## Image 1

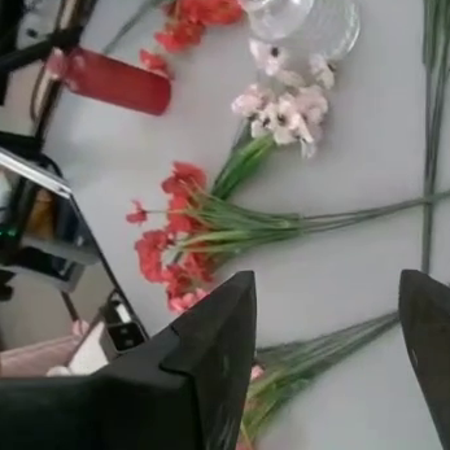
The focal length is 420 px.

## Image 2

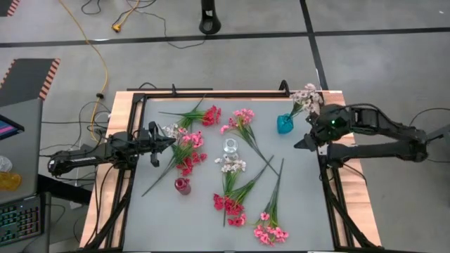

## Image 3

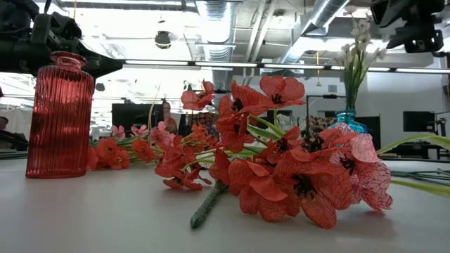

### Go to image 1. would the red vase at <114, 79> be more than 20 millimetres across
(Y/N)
Y

